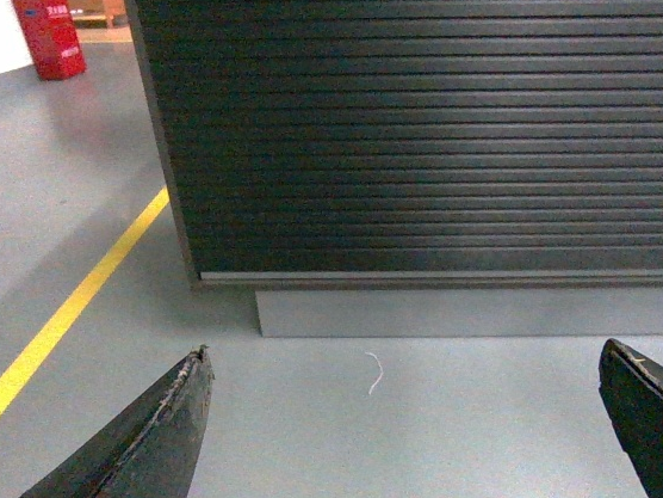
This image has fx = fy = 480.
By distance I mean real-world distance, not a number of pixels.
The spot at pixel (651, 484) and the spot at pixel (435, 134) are 0.63 meters apart.
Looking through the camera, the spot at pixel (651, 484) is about 0.08 meters away.
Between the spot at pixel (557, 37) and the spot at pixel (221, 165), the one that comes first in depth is the spot at pixel (557, 37).
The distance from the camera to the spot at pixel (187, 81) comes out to 0.67 meters.
